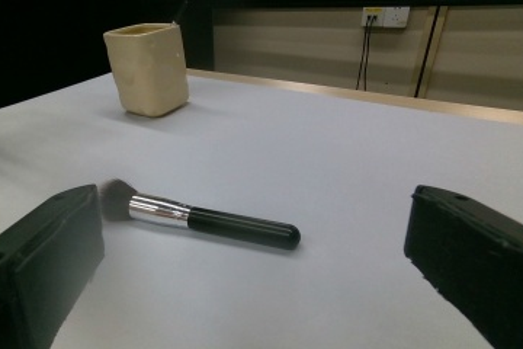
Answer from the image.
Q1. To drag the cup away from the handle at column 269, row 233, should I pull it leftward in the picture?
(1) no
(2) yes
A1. (2) yes

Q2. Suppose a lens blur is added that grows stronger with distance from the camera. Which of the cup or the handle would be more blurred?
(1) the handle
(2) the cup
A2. (2) the cup

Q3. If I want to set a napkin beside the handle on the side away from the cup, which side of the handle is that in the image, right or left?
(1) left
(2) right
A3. (2) right

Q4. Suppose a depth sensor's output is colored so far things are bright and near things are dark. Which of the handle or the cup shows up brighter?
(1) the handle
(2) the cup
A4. (2) the cup

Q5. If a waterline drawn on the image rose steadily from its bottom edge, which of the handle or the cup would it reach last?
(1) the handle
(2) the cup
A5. (2) the cup

